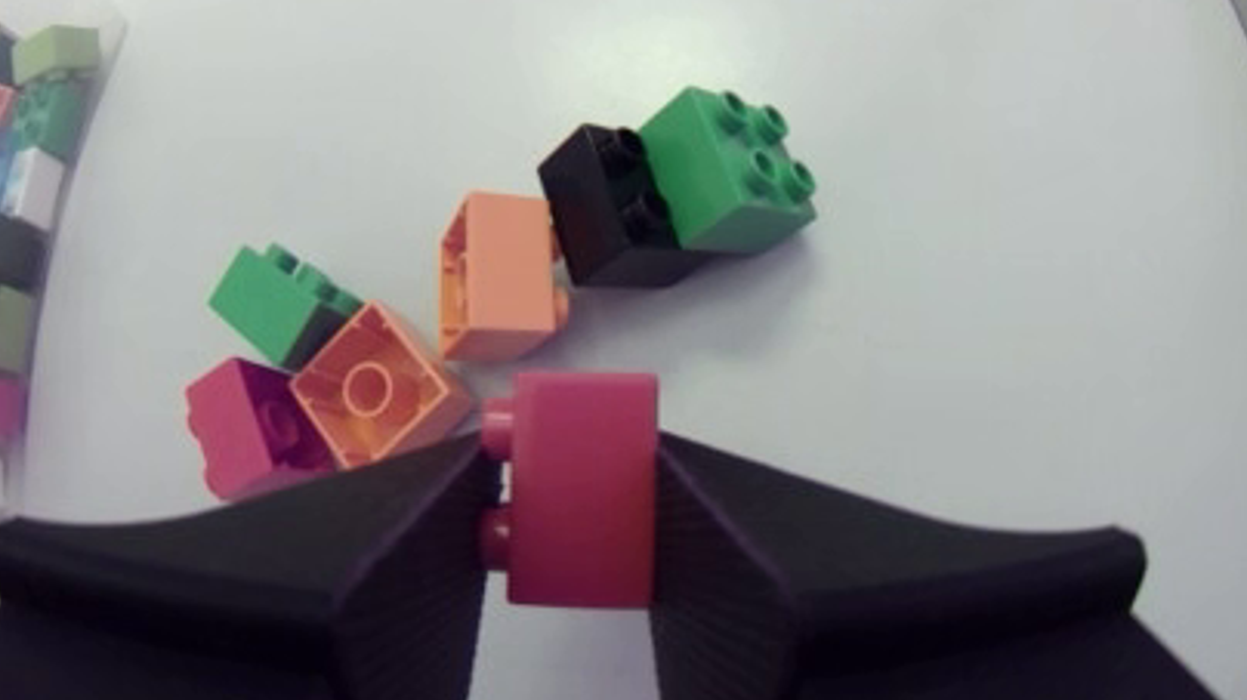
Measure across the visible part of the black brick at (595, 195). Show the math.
Actual size ≈ 3.9 cm
Opposite edges: (561, 140), (653, 287)
Size in the image = √((653 - 561)² + (287 - 140)²) = 173 px
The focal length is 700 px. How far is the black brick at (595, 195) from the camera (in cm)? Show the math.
Distance from the camera = focal length · actual size / size in the image = 700 · 3.9 / 173 = 15.8 cm
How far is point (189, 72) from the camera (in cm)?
24.3
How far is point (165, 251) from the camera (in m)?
0.216
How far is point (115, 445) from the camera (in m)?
0.195
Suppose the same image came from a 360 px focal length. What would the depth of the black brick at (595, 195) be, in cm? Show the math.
Distance from the camera = focal length · actual size / size in the image = 360 · 3.9 / 173 = 8.1 cm
